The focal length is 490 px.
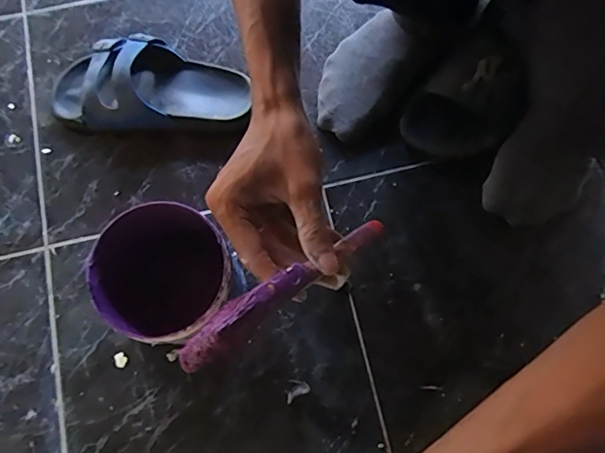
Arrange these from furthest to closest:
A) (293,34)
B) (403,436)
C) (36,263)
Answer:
(36,263) → (403,436) → (293,34)

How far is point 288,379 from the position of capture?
1.596ft

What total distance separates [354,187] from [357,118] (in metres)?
0.076

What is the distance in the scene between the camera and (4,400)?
48.4 centimetres

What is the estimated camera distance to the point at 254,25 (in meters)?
0.346

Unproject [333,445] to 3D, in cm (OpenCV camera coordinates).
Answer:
(3.0, 20.9, 47.0)

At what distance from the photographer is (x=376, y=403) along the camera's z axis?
47.9cm

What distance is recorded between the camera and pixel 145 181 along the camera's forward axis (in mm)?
543

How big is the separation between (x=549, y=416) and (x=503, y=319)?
25.3 cm

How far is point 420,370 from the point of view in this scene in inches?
19.16

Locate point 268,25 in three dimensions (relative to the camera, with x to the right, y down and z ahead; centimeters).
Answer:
(-2.4, -14.3, 34.9)

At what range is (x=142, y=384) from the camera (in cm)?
48.8

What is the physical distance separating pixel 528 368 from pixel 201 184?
0.373 m

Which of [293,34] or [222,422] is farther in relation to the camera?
[222,422]

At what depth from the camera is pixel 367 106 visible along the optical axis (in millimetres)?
538

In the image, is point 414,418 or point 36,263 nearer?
point 414,418

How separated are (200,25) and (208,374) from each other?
40.6cm

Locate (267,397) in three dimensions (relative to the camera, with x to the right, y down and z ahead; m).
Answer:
(-0.034, 0.168, 0.481)

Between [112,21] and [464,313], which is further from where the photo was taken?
[112,21]

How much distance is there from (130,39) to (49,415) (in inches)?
15.27

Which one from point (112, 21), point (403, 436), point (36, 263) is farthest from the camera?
point (112, 21)

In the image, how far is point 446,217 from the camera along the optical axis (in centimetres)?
52.9

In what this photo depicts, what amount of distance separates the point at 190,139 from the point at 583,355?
16.94 inches
